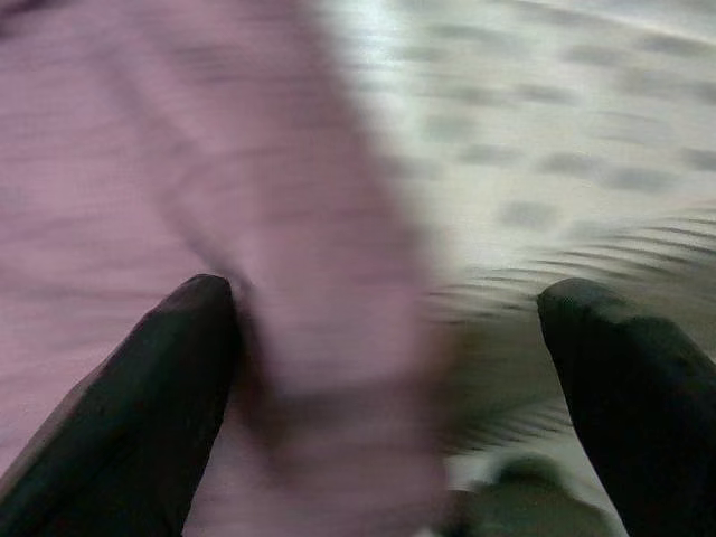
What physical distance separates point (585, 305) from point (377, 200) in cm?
4.7

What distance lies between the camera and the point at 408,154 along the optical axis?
0.370ft

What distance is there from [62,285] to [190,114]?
48mm

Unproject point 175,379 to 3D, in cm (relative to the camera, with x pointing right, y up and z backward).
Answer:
(-2.7, -1.7, -6.7)

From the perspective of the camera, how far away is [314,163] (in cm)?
10.1

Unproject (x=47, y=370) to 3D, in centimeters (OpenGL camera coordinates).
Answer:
(-6.5, -2.2, -9.5)

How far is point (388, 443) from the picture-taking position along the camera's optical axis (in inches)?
3.65

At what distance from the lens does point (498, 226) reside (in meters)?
0.107

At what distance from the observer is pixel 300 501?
0.089 m

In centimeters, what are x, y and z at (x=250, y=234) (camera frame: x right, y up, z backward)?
(-2.3, 0.6, -9.5)

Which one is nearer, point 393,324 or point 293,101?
point 393,324

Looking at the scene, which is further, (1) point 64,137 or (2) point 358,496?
(1) point 64,137

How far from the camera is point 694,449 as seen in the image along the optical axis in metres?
0.059

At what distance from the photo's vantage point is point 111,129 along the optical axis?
0.364ft

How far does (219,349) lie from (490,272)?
60 millimetres

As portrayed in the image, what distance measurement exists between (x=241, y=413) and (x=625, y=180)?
10.1 cm

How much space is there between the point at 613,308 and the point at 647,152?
0.051 m

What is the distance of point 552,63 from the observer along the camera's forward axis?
0.387 feet

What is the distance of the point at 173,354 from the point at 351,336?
0.033 metres

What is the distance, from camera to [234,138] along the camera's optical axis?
102mm
